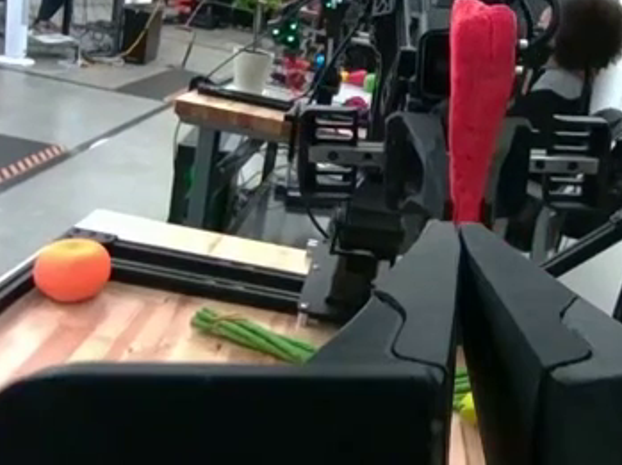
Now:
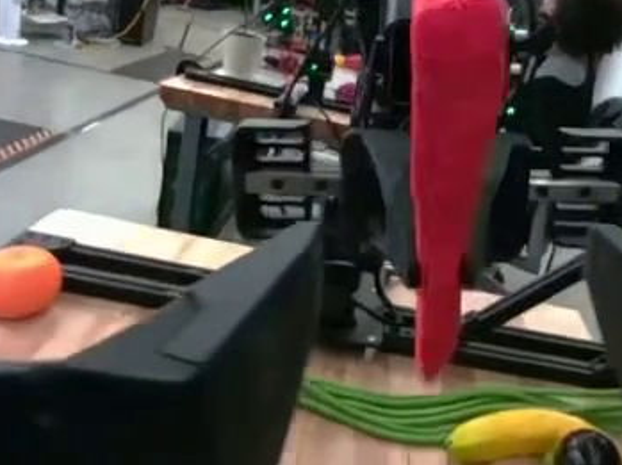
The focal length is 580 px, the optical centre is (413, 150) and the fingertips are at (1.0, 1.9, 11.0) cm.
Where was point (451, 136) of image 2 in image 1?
[477, 110]
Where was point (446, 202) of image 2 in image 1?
[472, 158]
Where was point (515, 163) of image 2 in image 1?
[519, 139]
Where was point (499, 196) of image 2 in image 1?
[506, 164]
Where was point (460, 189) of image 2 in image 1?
[482, 150]
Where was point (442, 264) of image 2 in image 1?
[468, 205]
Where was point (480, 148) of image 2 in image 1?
[495, 123]
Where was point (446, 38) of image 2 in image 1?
[476, 40]
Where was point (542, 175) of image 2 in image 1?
[540, 152]
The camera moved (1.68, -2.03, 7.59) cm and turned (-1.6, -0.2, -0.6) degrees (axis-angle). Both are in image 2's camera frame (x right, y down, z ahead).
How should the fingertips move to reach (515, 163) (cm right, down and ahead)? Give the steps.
Match in image 1: (519, 139)
Lens distortion: small
Without the rotation = (519, 139) rotated by (1.6, 0.2, 0.6) degrees = (521, 124)
Shift in y = 124 - 163 = -39 px
Pixels from centre = 124 - 150 = -26 px
Depth = (focal length * move down - pixels from centre * move ahead) / shift = (580 * (-2.03) - (-26) * 7.59) / (-39) = (-1177.4 - (-197.34)) / (-39) = -980.06 / (-39) = 25.1 cm
Right of the camera = (x - centre x) * depth / focal length = (515 - 413) * 25.1 / 580 = 4.4 cm
Down from the camera = (y - centre y) * depth / focal length = (163 - 150) * 25.1 / 580 = 0.6 cm
From the fingertips = (right, down, depth) - fingertips = (4.4, 0.6, 25.1) - (1.0, 1.9, 11.0) = (3.4, -1.3, 14.1) cm
Is that point where the fingertips would close? no
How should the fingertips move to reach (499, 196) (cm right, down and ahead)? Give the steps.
Match in image 1: (506, 164)
Lens distortion: small
Without the rotation = (506, 164) rotated by (1.6, 0.2, 0.6) degrees = (508, 149)
Shift in y = 149 - 196 = -47 px
Pixels from centre = 149 - 150 = -1 px
Depth = (focal length * move down - pixels from centre * move ahead) / shift = (580 * (-2.03) - (-1) * 7.59) / (-47) = (-1177.4 - (-7.59)) / (-47) = -1169.81 / (-47) = 24.9 cm
Right of the camera = (x - centre x) * depth / focal length = (499 - 413) * 24.9 / 580 = 3.7 cm
Down from the camera = (y - centre y) * depth / focal length = (196 - 150) * 24.9 / 580 = 2.0 cm
From the fingertips = (right, down, depth) - fingertips = (3.7, 2.0, 24.9) - (1.0, 1.9, 11.0) = (2.7, 0.1, 13.9) cm
Is that point where the fingertips would close? no
